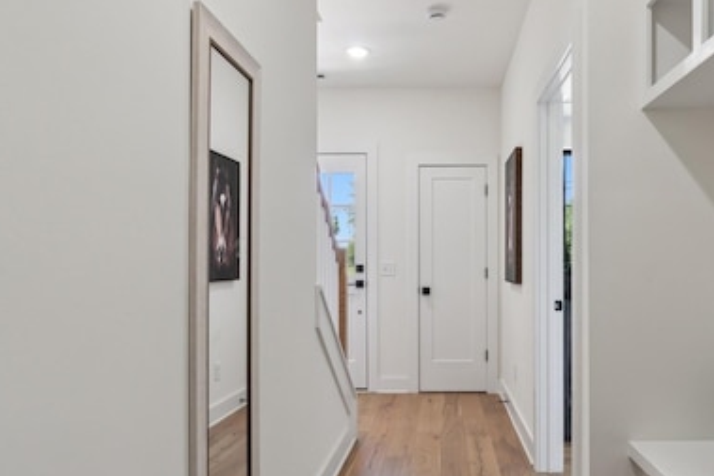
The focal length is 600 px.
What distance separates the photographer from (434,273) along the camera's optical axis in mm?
4964

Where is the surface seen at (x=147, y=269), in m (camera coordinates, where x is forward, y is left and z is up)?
(1.19, 0.39, -0.06)

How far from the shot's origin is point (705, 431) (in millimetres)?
1877

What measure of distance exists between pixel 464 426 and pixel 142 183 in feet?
10.5

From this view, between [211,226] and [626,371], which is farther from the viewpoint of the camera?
[626,371]

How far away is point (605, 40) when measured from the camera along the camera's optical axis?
77.8 inches

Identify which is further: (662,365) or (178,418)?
(662,365)

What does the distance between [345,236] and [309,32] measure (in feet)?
8.56

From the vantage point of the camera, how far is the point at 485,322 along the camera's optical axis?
4.89m

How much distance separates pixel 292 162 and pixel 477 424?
2399 mm

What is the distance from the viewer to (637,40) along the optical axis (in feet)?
6.40

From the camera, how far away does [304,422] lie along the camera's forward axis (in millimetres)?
2405

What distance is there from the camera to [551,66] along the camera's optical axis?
8.87 feet

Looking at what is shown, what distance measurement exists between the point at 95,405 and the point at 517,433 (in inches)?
124

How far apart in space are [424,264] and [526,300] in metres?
1.58

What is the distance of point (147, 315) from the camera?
3.89 ft

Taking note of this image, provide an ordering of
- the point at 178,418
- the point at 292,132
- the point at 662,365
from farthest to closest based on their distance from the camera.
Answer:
the point at 292,132 > the point at 662,365 > the point at 178,418

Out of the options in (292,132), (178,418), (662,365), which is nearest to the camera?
(178,418)

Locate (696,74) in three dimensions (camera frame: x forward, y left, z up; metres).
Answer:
(1.58, -0.95, 0.46)

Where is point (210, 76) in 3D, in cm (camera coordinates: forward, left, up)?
(149, 34, 38)

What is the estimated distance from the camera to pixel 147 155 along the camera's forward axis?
1.20 metres

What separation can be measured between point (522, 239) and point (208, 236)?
2523 mm

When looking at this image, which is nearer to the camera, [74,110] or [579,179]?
[74,110]
